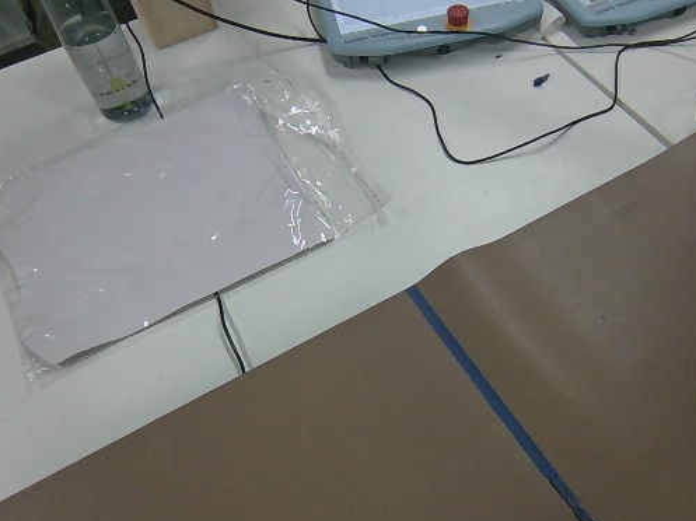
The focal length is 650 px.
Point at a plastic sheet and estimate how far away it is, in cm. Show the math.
Location: (126, 230)
Opposite edges: (3, 286), (339, 135)
Size in the image = sqrt((339 - 3)^2 + (286 - 135)^2) = 368 px
True size ≈ 41.8 cm
Distance from the camera = focal length * true size / size in the image = 650 * 41.8 / 368 = 73.8 cm
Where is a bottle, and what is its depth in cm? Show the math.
Location: (80, 13)
Opposite edges: (73, 61), (124, 35)
Size in the image = sqrt((124 - 73)^2 + (61 - 35)^2) = 57 px
True size ≈ 6.7 cm
Distance from the camera = focal length * true size / size in the image = 650 * 6.7 / 57 = 76.4 cm
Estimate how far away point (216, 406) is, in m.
0.517
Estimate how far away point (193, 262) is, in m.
0.716
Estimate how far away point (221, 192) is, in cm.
76.3
